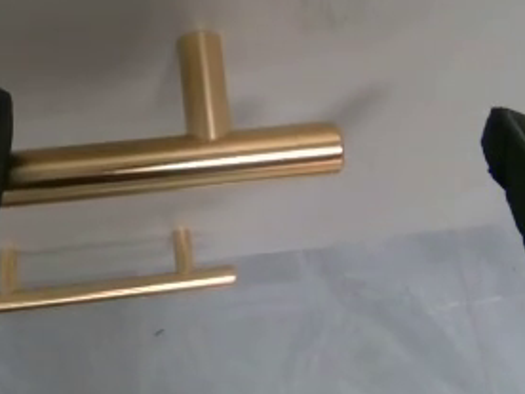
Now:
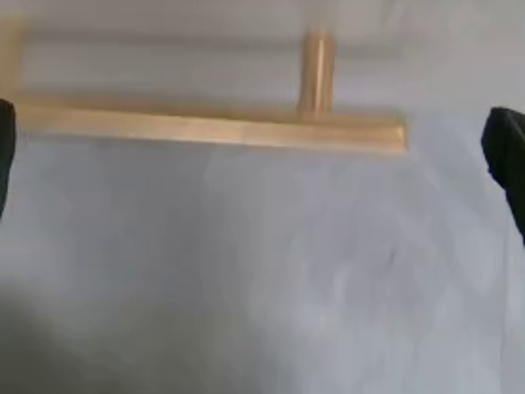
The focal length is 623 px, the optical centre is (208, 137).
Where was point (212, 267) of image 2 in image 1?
out of view
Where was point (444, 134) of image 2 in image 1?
[401, 306]
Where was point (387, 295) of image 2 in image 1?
out of view
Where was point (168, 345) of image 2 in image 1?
out of view
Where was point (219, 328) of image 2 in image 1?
out of view
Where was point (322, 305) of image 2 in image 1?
out of view
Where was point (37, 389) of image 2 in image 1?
out of view
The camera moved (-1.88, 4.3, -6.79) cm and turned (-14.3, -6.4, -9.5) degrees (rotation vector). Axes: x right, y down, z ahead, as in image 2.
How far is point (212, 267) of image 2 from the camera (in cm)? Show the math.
Match in image 1: out of view, so can't triangulate
Depth by eye: about 57.2 cm
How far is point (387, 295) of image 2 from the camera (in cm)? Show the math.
Match in image 1: out of view, so can't triangulate
Depth by eye: about 56.6 cm
